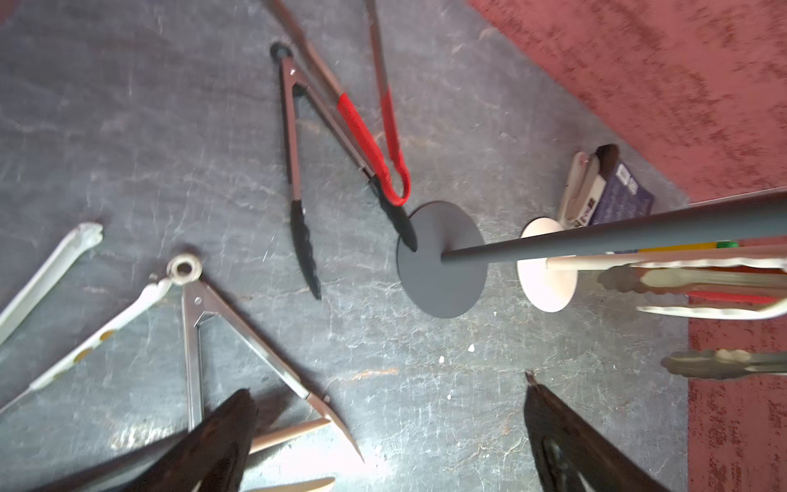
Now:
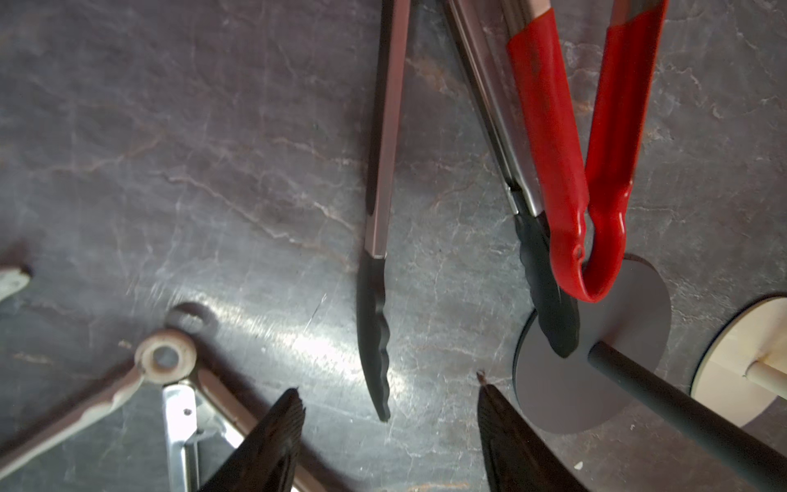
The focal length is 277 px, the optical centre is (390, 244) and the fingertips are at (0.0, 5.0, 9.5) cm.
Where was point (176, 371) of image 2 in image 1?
[191, 275]
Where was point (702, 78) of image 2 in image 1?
[442, 117]
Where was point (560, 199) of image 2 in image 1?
[375, 160]
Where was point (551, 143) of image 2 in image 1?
[363, 138]
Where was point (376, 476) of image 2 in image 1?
[327, 367]
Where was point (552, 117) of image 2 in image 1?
[358, 128]
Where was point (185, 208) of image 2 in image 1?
[191, 194]
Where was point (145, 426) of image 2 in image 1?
[163, 336]
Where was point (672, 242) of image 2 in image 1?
[464, 193]
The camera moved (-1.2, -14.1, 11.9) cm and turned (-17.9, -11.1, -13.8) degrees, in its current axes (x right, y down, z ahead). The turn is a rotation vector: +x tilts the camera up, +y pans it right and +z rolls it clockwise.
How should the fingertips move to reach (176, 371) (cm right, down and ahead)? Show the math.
Same point in image 1: (191, 275)
Lens distortion: small
With the camera's turn undone = (191, 275) rotated by (17.9, 11.1, 13.8) degrees = (266, 150)
Disparity in y = 150 - 371 = -221 px
Pixels from centre = 150 - 244 = -94 px
Depth = (focal length · move down - pixels from centre · move ahead) / disparity = (277 · (-14.1) - (-94) · 11.9) / (-221) = (-3905.7 - (-1118.6)) / (-221) = -2787.1 / (-221) = 12.6 cm
Right of the camera ≈ -9.8 cm
Down from the camera ≈ 5.4 cm
From the fingertips = (right, down, depth) - fingertips = (-9.8, 5.4, 12.6) - (0.0, 5.0, 9.5) = (-9.8, 0.4, 3.1) cm
Between the fingers? no
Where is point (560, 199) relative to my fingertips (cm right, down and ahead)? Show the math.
Same point in image 1: (375, 160)
Lens distortion: small, but non-square pixels can throw off triangulation
Depth ≈ 12.7 cm
Right of the camera ≈ 7.8 cm
Down from the camera ≈ -1.9 cm
From the fingertips = (right, down, depth) - fingertips = (7.8, -1.9, 12.7) - (0.0, 5.0, 9.5) = (7.8, -6.9, 3.2) cm
Between the fingers? no
